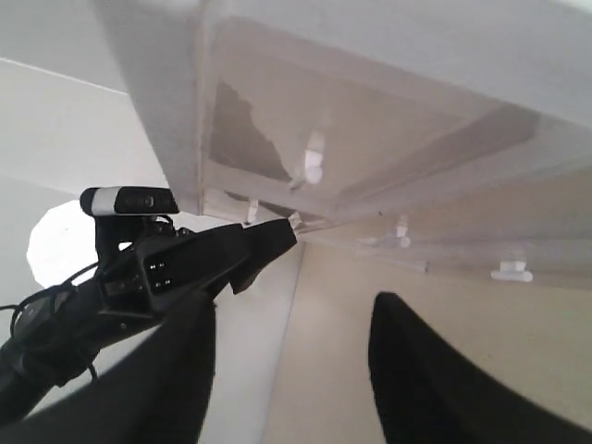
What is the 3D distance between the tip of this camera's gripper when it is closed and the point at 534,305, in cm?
22.6

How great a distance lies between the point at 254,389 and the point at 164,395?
35.69 inches

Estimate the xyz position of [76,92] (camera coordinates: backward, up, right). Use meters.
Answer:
(-0.941, 0.225, -0.446)

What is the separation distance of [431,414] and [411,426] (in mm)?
14

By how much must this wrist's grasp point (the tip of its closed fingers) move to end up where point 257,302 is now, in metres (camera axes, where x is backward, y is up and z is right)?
(-0.812, -0.172, -0.075)

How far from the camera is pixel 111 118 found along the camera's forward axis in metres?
0.94

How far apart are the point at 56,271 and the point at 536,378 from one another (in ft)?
2.70

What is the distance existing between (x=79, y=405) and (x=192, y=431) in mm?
44

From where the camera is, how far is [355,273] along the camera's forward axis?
61.7cm

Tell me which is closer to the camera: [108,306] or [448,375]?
[448,375]

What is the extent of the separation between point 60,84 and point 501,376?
95.3 centimetres

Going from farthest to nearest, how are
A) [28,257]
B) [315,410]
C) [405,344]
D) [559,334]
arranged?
[28,257]
[315,410]
[559,334]
[405,344]

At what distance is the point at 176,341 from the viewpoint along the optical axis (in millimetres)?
89

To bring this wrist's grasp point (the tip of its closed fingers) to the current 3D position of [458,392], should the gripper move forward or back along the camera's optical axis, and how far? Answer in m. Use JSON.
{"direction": "back", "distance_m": 0.046}

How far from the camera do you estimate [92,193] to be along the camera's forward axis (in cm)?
36.2

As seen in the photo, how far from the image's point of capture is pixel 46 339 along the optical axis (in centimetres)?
38.0

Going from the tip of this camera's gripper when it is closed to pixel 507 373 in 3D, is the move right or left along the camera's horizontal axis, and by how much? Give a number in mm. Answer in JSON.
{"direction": "right", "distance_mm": 136}

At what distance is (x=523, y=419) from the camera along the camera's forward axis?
0.217ft

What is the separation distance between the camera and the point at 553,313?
27.0cm

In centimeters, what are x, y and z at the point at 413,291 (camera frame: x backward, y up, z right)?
(-43.9, -8.6, 11.5)

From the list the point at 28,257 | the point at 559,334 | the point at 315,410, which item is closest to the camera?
the point at 559,334

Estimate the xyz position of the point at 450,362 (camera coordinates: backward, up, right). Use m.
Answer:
(-0.084, -0.029, 0.029)

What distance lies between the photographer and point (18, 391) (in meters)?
0.39

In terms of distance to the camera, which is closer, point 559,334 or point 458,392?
point 458,392

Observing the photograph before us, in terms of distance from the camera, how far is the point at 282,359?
0.91 m

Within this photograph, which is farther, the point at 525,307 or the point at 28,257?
the point at 28,257

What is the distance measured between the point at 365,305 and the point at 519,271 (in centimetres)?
30.0
